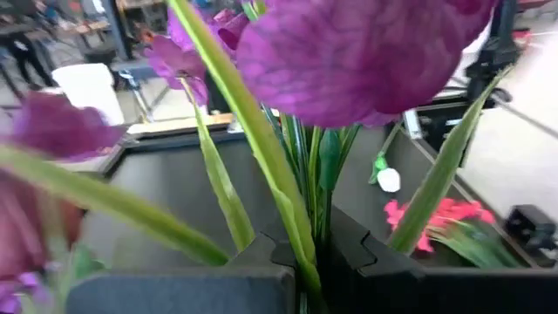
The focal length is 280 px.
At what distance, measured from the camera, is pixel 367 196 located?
20.27 inches

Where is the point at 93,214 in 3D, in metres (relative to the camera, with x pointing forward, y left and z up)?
(0.547, 0.367, -0.106)

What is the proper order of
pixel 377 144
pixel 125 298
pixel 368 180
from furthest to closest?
pixel 377 144
pixel 368 180
pixel 125 298

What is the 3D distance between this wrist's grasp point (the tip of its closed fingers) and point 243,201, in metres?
0.44

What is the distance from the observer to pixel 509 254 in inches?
14.85

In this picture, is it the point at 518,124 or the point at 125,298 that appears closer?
the point at 125,298

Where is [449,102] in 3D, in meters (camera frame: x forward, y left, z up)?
(0.773, -0.463, 0.158)

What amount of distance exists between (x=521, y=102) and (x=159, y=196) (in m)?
3.29

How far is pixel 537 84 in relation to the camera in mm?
2908

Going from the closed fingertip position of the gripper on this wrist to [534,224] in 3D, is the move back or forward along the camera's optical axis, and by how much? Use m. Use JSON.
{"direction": "forward", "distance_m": 0.257}

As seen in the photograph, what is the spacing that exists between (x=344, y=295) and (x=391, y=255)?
0.01 metres

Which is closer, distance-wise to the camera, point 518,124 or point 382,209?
point 382,209

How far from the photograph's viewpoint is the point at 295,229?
70 mm

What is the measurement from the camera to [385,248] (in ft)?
0.22

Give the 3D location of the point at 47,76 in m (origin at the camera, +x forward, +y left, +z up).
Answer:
(3.785, 3.170, 1.130)

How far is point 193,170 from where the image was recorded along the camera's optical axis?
0.65 metres

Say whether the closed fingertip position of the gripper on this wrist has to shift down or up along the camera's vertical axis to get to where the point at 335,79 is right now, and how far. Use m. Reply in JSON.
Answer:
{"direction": "up", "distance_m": 0.036}

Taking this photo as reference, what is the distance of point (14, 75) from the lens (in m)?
3.63

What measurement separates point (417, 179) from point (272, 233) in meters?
0.54

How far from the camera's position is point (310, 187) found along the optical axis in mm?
83

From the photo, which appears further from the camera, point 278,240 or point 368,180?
point 368,180

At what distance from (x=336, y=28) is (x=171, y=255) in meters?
0.47

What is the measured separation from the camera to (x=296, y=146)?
79mm

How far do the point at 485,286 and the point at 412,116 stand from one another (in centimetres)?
72.5

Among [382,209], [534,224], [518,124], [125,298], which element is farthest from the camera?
[518,124]

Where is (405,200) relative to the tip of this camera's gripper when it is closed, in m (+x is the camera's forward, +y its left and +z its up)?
(0.388, -0.210, -0.052)

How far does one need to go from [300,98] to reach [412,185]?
52.8 centimetres
